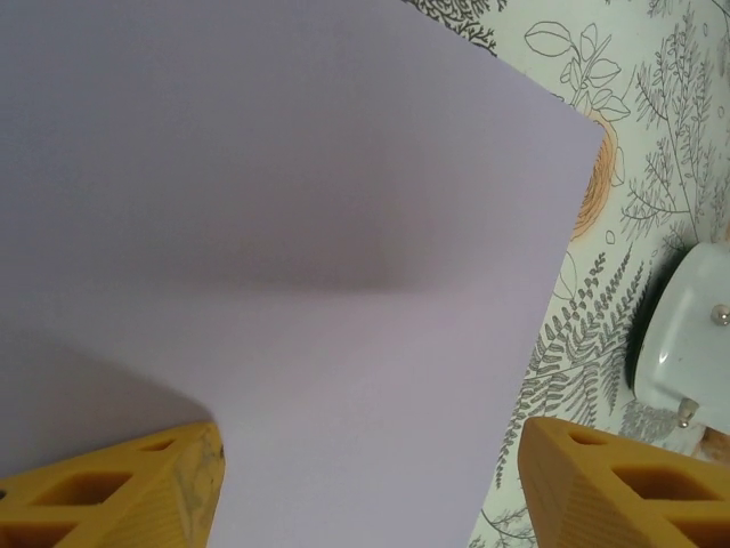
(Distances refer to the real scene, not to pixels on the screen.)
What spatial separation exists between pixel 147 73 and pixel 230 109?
0.014 meters

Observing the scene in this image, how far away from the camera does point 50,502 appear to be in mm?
66

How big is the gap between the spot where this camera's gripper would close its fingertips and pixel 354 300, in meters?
0.031

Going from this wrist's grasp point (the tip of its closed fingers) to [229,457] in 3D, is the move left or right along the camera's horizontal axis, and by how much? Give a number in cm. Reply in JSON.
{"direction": "left", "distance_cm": 3.0}

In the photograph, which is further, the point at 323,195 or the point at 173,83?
the point at 323,195

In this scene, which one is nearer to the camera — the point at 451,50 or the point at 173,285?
the point at 173,285

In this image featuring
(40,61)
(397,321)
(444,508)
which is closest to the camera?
(40,61)

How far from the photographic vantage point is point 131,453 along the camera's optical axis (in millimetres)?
76

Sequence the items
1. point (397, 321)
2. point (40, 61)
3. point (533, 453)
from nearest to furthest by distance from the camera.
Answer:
point (40, 61), point (533, 453), point (397, 321)

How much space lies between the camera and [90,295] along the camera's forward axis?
0.072 metres

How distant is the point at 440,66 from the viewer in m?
0.099

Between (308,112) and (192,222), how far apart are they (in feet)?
0.098

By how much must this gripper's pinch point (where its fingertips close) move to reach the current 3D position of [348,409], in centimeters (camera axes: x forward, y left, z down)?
(2.1, 0.5, 0.0)

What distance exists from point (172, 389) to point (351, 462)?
57mm

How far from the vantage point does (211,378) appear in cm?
8.9

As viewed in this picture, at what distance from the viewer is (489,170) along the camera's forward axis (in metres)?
0.119

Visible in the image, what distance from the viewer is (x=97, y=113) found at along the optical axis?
0.066m

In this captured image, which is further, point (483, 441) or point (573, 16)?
point (483, 441)

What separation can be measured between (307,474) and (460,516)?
8.3 cm

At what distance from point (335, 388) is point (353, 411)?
1.0 centimetres

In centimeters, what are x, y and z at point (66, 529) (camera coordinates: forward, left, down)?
(5.9, 3.9, 3.4)

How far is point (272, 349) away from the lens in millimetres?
96

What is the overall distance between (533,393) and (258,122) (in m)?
0.143

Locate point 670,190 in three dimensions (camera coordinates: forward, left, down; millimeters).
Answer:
(189, -132, -36)

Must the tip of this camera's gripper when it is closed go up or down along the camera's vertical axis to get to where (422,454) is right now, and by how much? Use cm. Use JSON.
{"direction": "down", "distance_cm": 2.1}

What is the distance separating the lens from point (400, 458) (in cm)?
13.4

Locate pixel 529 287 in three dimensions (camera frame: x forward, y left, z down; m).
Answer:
(0.147, -0.056, 0.004)
